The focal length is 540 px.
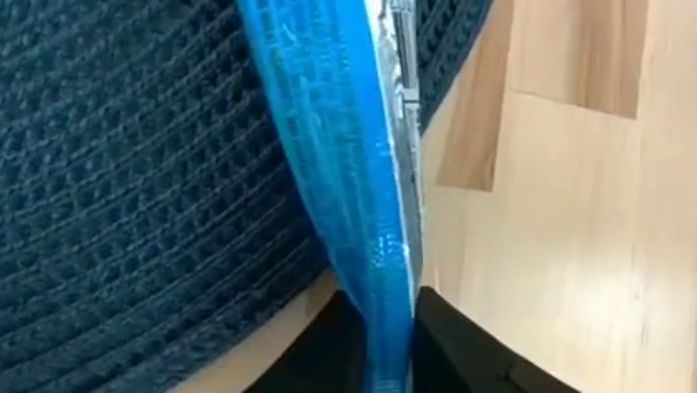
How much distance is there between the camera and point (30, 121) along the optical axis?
9.9 cm

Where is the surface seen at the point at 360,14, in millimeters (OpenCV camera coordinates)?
(2, -31, 93)

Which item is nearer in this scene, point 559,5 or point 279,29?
point 279,29

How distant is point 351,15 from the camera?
0.093 metres

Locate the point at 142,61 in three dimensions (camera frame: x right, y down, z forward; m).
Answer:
(-0.040, -0.026, 0.106)

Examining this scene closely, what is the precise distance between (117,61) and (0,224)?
37 millimetres

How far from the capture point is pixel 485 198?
134 mm

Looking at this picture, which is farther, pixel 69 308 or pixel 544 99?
pixel 544 99

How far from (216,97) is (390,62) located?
36 mm

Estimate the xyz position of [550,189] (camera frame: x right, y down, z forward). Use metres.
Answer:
(0.052, -0.002, 0.140)

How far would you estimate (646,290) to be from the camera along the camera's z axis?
0.496ft

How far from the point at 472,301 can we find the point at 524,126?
0.046 meters

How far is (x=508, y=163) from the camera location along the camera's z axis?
136 millimetres

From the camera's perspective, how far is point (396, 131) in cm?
9.9

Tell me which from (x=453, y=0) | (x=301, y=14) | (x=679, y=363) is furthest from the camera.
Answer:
(x=679, y=363)

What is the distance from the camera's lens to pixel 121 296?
0.104 meters

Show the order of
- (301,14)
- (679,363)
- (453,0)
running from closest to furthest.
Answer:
(301,14) → (453,0) → (679,363)

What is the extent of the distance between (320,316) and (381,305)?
1.3 cm

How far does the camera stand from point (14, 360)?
97mm

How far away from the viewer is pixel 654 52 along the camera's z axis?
0.153 metres

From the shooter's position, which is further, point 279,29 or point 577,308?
point 577,308

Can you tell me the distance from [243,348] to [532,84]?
9.5cm
